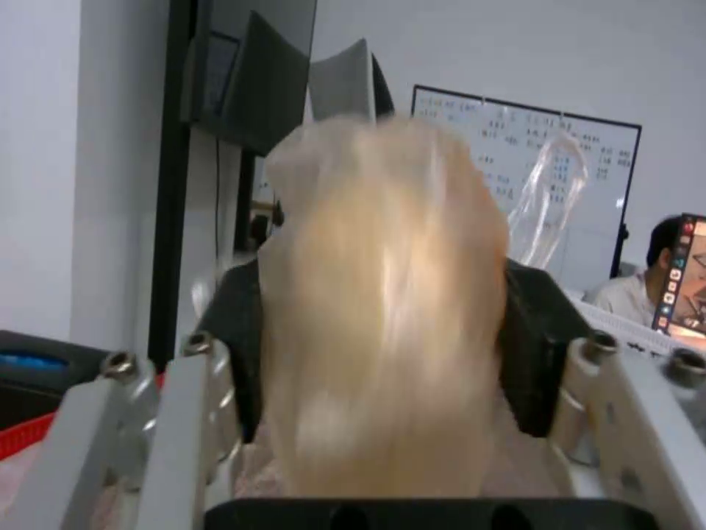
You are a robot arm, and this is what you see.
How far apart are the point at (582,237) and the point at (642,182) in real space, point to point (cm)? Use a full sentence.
The distance separating the point at (582,237) and the point at (642,182) is roughly 48.6 centimeters.
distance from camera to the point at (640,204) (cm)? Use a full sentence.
The point at (640,204) appears at a camera distance of 261.9 centimeters.
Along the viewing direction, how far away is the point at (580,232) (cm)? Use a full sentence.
The distance from the camera to the point at (580,232) is 269.3 centimeters.
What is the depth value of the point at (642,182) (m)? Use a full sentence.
The distance from the camera to the point at (642,182) is 2.596 meters.
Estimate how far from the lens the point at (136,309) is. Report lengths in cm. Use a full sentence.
From where the picture was taken, the point at (136,309) is about 84.5 centimeters away.
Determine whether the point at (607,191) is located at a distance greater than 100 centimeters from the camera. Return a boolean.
true
